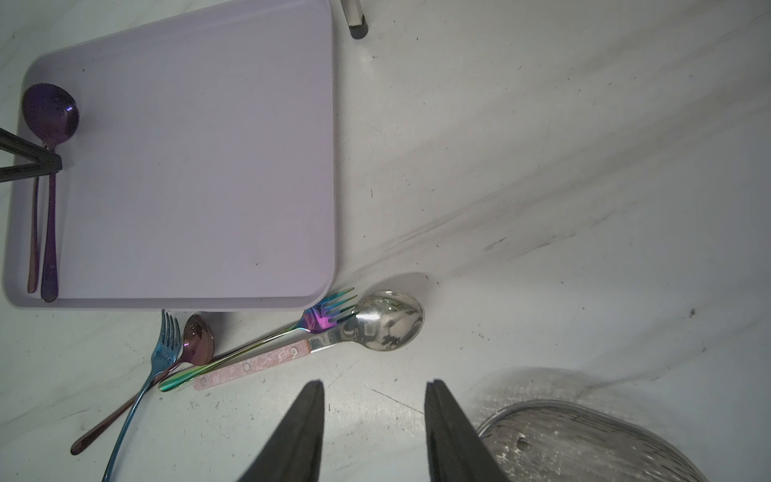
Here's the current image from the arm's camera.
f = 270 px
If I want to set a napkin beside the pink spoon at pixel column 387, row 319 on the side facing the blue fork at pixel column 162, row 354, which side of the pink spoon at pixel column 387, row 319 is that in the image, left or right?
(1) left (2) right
1
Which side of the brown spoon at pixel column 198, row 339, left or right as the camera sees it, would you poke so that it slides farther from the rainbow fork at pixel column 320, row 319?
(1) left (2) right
2
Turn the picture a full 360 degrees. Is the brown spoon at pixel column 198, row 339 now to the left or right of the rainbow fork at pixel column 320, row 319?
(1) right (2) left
2
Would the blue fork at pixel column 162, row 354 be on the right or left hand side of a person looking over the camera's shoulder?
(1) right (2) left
2
